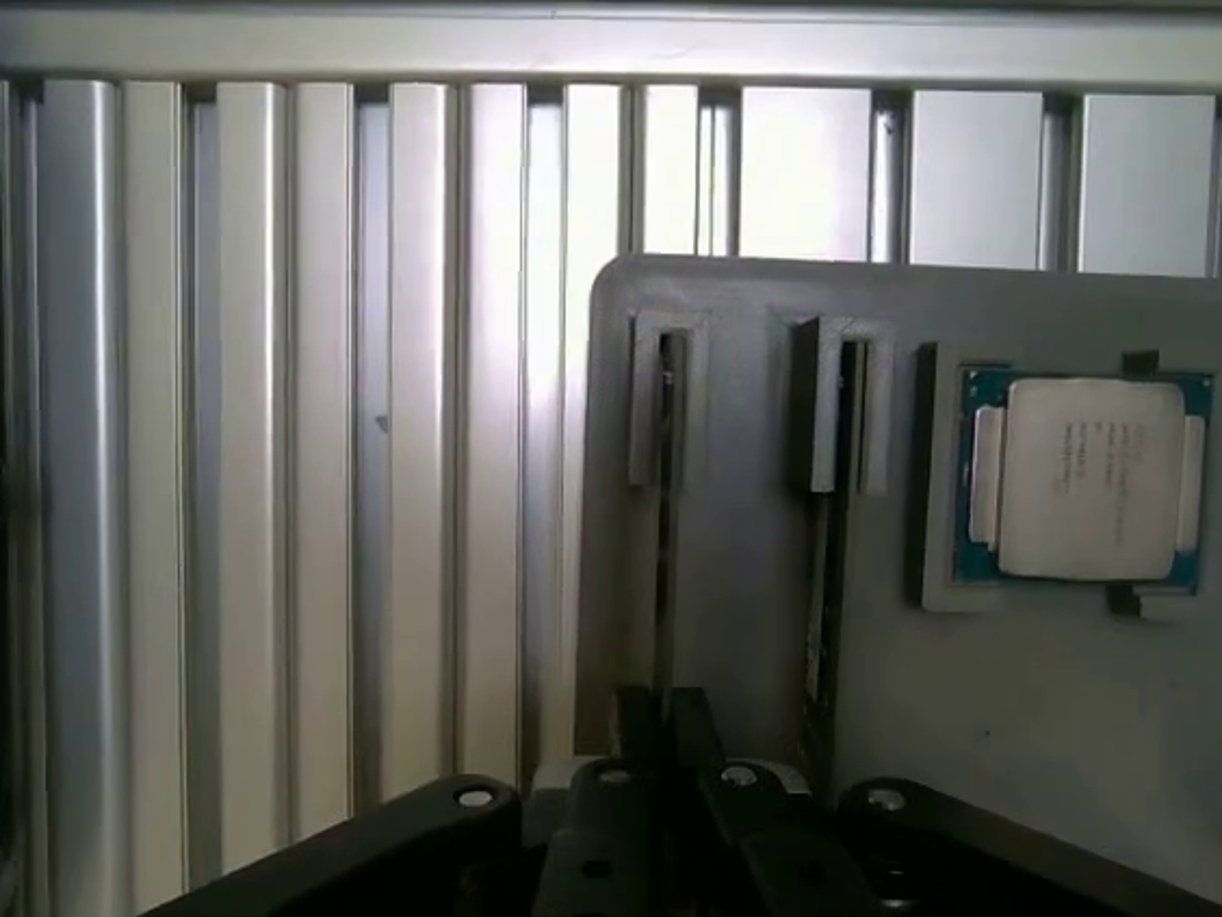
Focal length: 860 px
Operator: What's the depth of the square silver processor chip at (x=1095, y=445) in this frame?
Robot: About 0.173 metres from the camera.
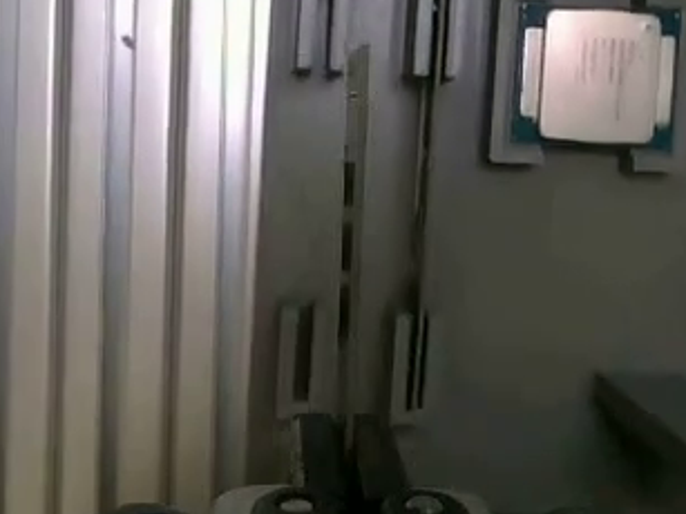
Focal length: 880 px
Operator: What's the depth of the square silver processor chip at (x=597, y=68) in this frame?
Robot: About 0.278 metres from the camera.
